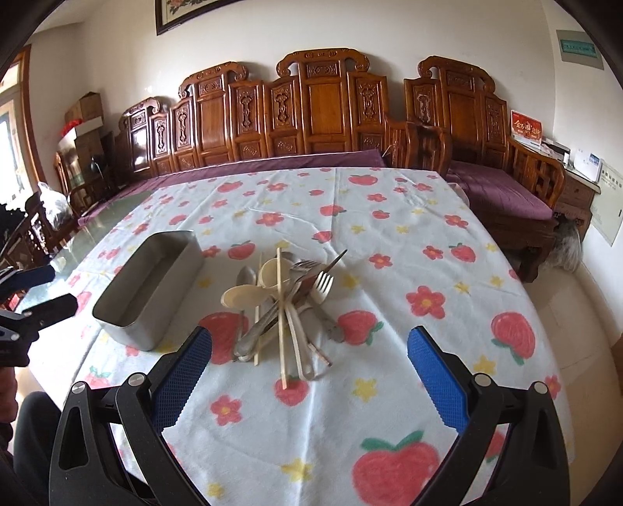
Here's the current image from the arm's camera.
Camera-to-point at (338, 456) range? Roughly is fine.
Answer: Roughly 16 cm
Give me the depth of the tablecloth at (389, 241). Roughly is fine.
Answer: Roughly 39 cm
Tell me how far into the scene the point at (159, 121) sits, measured from the camera. Roughly is fine.
Answer: Roughly 125 cm
From this vantage point, how far off is the point at (382, 271)? Roughly is fine.
Answer: Roughly 33 cm
Does the point at (232, 265) sit beyond the 20 cm mark from the camera?
Answer: Yes
What's the camera's distance to the point at (142, 336)? Roughly is fine.
Answer: Roughly 24 cm
The point at (159, 121) is how far from the point at (263, 346)? Roughly is fine.
Answer: Roughly 181 cm
Estimate depth: the point at (406, 373). Roughly is fine.
Answer: Roughly 21 cm
